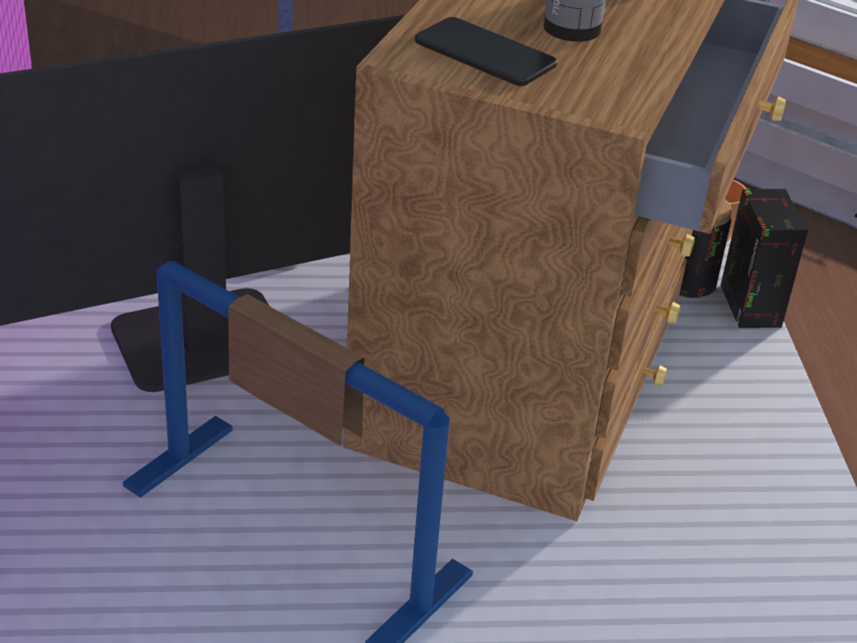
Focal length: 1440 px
From this vantage point, how far off is the monitor @ (177,179)?
Answer: I'd say 1.78 meters.
From this vantage point, how far off is the phone @ (486,51)?
Answer: I'd say 1.53 meters.
From this vantage point, how far off is the box @ (763,258)?
Answer: I'd say 2.00 meters.
From this vantage point, how far off is the spot at (759,182)?
Answer: I'd say 3.82 meters.
From this vantage point, how far off is the spot at (524,443)?
Answer: I'd say 1.71 meters.
From this vantage point, how far off is the spot at (652,321)?
Answer: I'd say 1.82 meters.
Would the spot at (844,32) be more than 6 meters from the camera in this shot? Answer yes or no.
Answer: No.
The spot at (564,502) or the spot at (231,22): which one is farther away from the camera?
Answer: The spot at (231,22) is deeper.
